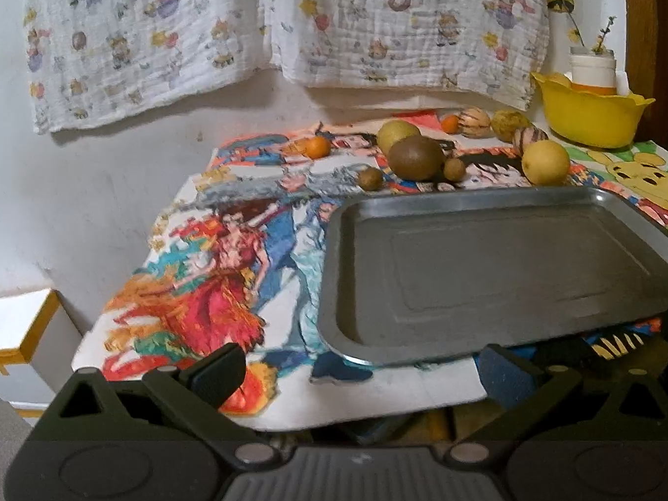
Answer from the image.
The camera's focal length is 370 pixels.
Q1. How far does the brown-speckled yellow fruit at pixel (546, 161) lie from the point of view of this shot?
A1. 35.8 cm

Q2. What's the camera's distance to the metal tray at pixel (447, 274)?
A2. 26.4 cm

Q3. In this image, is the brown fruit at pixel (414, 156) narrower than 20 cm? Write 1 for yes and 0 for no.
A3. 1

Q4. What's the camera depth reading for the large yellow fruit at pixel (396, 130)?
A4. 43.9 cm

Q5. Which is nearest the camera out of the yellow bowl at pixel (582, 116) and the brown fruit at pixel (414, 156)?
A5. The brown fruit

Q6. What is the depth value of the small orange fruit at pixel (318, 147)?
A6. 47.9 cm

